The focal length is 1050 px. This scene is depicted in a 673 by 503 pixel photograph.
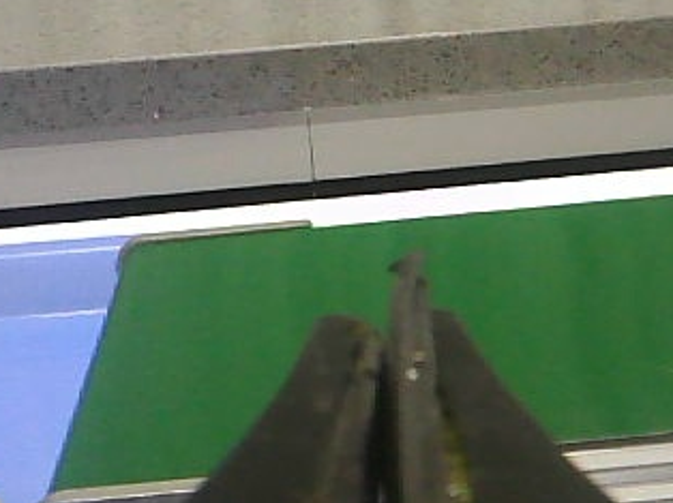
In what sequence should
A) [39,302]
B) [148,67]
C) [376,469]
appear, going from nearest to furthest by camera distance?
[376,469], [39,302], [148,67]

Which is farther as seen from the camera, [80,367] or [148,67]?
[148,67]

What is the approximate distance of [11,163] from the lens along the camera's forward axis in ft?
1.992

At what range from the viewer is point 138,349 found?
377mm

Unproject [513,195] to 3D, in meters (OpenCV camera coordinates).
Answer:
(0.101, -0.032, 0.598)

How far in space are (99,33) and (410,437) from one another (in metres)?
0.578

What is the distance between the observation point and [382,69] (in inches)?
22.96

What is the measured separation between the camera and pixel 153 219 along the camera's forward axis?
0.612 m

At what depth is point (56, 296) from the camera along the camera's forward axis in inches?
20.60

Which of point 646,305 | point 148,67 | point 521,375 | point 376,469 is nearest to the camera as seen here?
point 376,469

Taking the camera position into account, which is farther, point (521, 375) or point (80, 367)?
point (80, 367)

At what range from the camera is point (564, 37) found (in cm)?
57.3

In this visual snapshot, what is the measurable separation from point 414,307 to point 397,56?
478 mm

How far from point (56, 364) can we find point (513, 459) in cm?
42.7

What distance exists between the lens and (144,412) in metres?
0.345

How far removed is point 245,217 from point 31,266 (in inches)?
5.03

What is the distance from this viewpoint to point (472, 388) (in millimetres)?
97

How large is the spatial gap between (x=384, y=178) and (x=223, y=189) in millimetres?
95

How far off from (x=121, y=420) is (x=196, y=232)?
0.118 m

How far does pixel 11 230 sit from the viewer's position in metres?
0.616

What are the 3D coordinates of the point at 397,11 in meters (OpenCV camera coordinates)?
(0.037, -0.145, 0.624)

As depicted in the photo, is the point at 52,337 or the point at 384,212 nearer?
the point at 52,337

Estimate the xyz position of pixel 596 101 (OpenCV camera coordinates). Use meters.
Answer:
(0.150, -0.086, 0.595)
